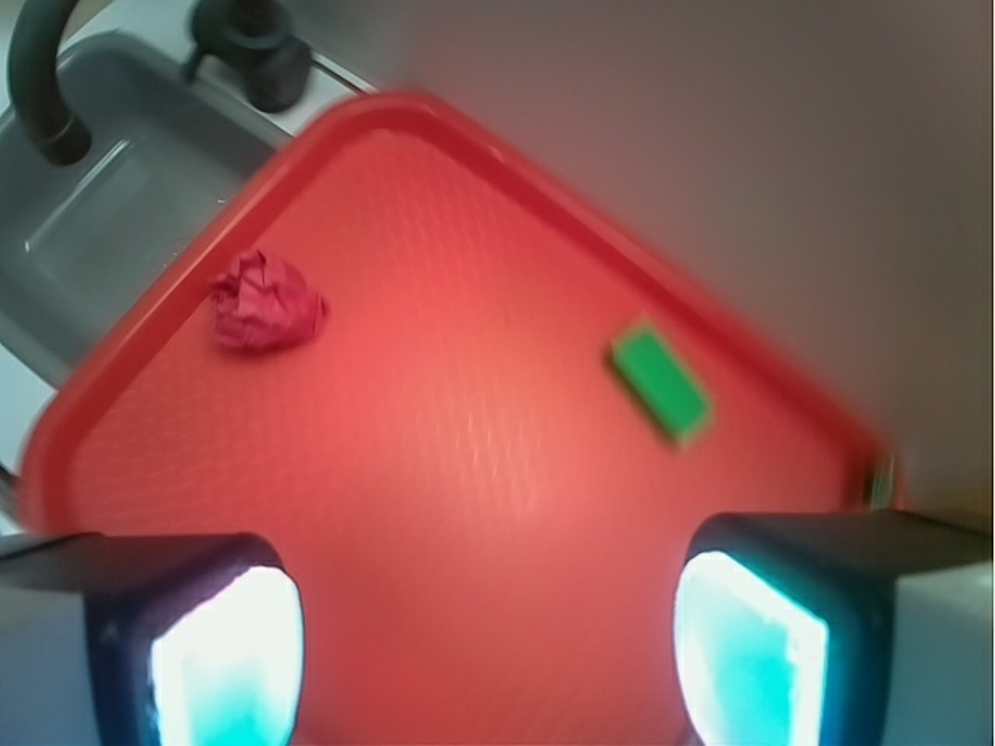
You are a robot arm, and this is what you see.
Width-wise, the red paper comes in at five centimetres.
